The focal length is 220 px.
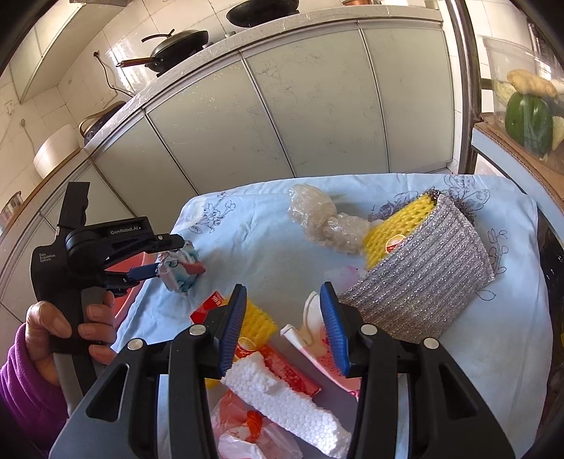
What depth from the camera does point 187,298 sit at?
24.0 centimetres

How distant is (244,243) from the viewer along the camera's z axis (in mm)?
268

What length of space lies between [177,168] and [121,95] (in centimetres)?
86.5

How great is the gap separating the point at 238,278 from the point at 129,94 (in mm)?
1441

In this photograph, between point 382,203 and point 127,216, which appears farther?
point 127,216

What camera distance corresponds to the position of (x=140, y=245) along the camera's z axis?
0.599ft

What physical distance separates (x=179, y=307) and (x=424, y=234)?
0.268 metres

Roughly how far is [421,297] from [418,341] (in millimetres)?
33

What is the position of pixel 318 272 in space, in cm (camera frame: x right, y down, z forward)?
(3.5, 3.8, 20.6)

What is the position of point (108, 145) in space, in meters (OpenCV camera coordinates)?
(-0.717, -0.358, 0.627)

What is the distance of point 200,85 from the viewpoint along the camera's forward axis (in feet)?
1.805

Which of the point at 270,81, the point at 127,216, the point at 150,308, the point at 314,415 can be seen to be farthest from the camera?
the point at 127,216

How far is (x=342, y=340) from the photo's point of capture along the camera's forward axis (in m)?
0.073

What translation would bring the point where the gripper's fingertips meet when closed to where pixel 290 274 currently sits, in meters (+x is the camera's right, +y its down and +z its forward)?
(0.007, 0.006, 0.086)

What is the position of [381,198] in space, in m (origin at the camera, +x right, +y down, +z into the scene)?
(0.109, -0.038, 0.220)

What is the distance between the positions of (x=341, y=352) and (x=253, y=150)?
0.763 meters

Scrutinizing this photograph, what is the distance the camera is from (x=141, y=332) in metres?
0.225

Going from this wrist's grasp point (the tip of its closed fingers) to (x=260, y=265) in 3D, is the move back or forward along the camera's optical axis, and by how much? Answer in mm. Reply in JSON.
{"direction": "forward", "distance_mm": 107}

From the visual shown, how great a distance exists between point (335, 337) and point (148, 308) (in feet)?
0.915

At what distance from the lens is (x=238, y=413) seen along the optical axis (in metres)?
0.111

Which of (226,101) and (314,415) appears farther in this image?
(226,101)

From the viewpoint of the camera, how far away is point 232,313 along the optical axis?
9.0 cm

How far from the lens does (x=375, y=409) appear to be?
0.039 metres

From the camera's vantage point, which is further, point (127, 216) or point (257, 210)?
point (127, 216)

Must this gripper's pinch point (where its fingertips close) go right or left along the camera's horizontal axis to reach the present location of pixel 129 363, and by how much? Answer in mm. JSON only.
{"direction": "left", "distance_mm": 53}

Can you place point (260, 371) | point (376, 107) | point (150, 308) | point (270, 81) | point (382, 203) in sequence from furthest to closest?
point (376, 107)
point (270, 81)
point (150, 308)
point (382, 203)
point (260, 371)

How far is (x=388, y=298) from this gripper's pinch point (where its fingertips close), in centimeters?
7.8
